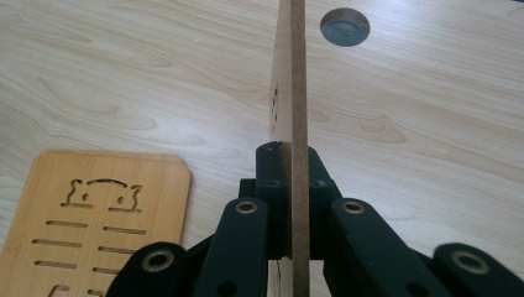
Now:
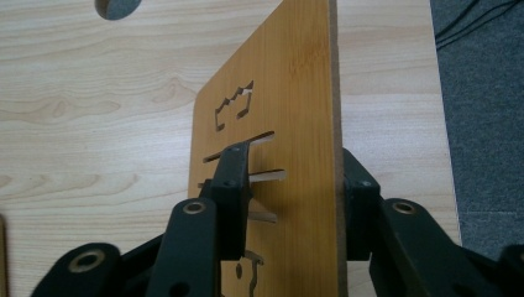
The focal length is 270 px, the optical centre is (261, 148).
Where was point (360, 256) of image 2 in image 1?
on the gripper
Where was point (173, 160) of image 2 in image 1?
[371, 186]
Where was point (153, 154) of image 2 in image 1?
[353, 173]
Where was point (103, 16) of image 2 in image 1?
[325, 37]
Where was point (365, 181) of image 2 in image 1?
on the gripper
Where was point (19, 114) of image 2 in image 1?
[226, 88]
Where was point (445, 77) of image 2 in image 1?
hidden
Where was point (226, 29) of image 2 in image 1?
[441, 94]
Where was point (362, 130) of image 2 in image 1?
out of view
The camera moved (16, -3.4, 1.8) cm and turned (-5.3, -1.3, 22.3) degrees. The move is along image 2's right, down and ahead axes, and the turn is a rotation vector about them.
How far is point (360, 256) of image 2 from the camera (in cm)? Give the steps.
Match in image 1: it moves with the camera, so can't triangulate
Depth by eye ≈ 7.4 cm
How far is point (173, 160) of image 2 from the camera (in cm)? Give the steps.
Match in image 1: (371, 186)
Lens distortion: small
With the camera's turn undone = (371, 186) rotated by (5.3, 1.3, -22.3) degrees = (379, 116)
Parallax in x = 379 − 173 = 206 px
Pixels from centre = 379 − 261 = 118 px
Depth = (focal length × move right − pixels from centre × move ahead) / parallax = (270 × 16 − 118 × 1.8) / 206 = (4320 − 212.4) / 206 = 4107.6 / 206 = 19.9 cm
